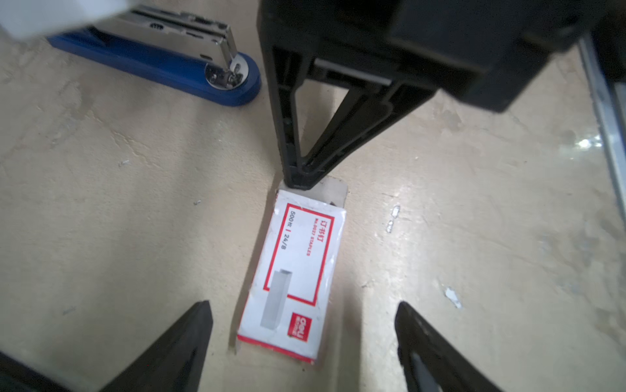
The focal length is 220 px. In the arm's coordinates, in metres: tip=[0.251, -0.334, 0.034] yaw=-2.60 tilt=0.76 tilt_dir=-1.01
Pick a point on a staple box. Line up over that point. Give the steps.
Staple box: pixel (294, 271)
Going straight down, the gripper lands at: (299, 309)
Offset right in the image ≈ -0.003 m
Offset up in the image ≈ 0.017 m
Image right, in the arm's axes = (cos(yaw), sin(yaw)) = (cos(-2.60), sin(-2.60)) = (-0.857, -0.516)
Image up, in the arm's axes = (-sin(yaw), cos(yaw)) = (0.516, -0.857)
Move = offset right × image right + offset up × image up = -0.003 × (-0.857, -0.516) + 0.017 × (0.516, -0.857) = (0.011, -0.013) m
Target = tip + move = (0.251, -0.334) + (0.011, -0.013) = (0.262, -0.347) m
Length of the move = √(0.011² + (-0.013)²) = 0.017 m
Lined up before moving (within 0.02 m)? 0.017 < 0.02, so yes
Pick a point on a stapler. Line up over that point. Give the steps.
Stapler: pixel (189, 74)
Going straight down, the gripper lands at: (299, 309)
Offset right in the image ≈ -0.071 m
Offset up in the image ≈ 0.131 m
Image right, in the arm's axes = (cos(yaw), sin(yaw)) = (cos(-2.60), sin(-2.60)) = (-0.857, -0.516)
Image up, in the arm's axes = (-sin(yaw), cos(yaw)) = (0.516, -0.857)
Move = offset right × image right + offset up × image up = -0.071 × (-0.857, -0.516) + 0.131 × (0.516, -0.857) = (0.128, -0.076) m
Target = tip + move = (0.251, -0.334) + (0.128, -0.076) = (0.379, -0.410) m
Length of the move = √(0.128² + (-0.076)²) = 0.149 m
Lined up before moving (within 0.02 m)? 0.149 ≥ 0.02, so no
